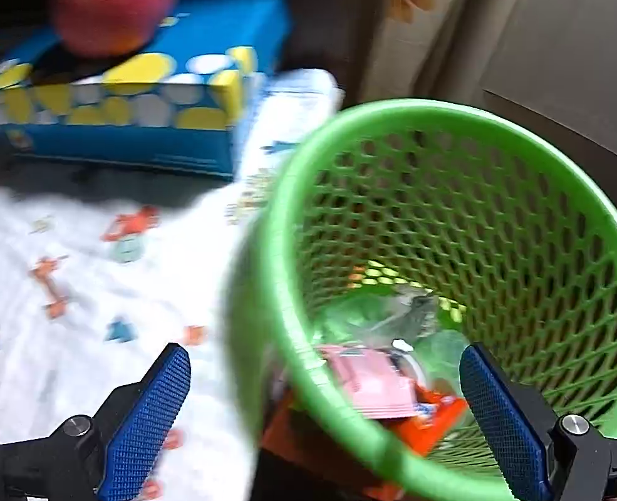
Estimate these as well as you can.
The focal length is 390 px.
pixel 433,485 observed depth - 12.5 cm
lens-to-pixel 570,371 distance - 23.6 cm
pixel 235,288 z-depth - 21.8 cm
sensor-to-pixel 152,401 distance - 9.0 cm
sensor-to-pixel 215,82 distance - 18.7 cm
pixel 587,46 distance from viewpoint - 39.6 cm
